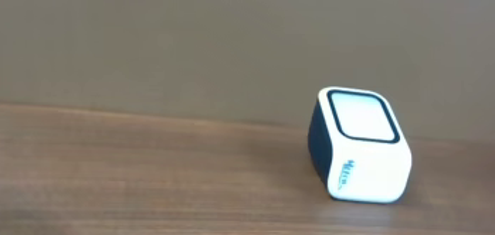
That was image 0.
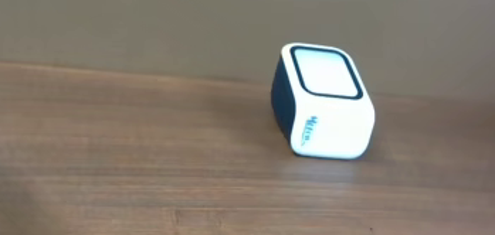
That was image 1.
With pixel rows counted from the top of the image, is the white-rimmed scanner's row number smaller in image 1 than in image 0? yes
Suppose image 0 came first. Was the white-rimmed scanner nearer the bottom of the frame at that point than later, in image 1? yes
